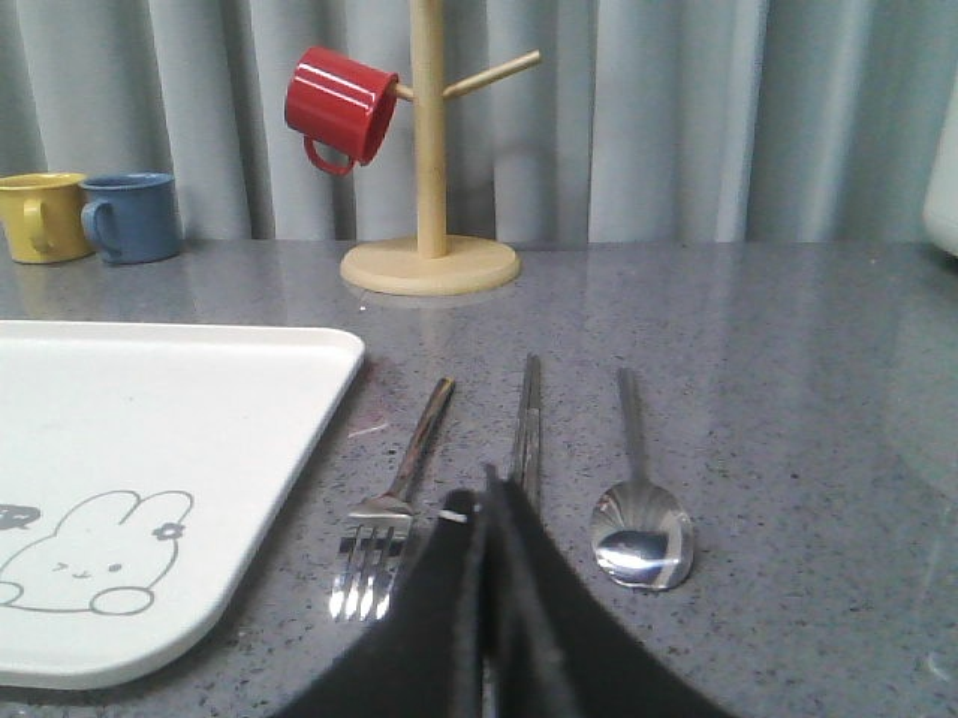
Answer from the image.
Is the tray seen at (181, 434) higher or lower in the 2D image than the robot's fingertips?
The tray seen at (181, 434) is higher in the 2D image.

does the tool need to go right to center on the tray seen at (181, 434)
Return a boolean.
False

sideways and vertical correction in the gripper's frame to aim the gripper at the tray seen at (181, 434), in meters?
To line the gripper up with the tray seen at (181, 434) in its own frame, it should move 0.143 m to the left and 0.093 m down.

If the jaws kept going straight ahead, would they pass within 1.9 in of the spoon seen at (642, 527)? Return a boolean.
False

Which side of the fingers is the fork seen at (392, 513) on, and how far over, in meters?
Looks like 0.035 m to the left.

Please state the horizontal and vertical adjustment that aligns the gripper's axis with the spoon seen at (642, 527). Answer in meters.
It's 0.058 m to the right and 0.088 m down.

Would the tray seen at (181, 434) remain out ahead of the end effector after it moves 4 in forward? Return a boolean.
True

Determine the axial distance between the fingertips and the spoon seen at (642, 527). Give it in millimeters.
About 133 mm.

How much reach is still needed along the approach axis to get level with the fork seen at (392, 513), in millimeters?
About 141 mm along the axis.

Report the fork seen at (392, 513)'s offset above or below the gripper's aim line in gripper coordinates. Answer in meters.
For the arm to point straight at the fork seen at (392, 513), its up/down shift in the gripper's frame is 0.089 m down.

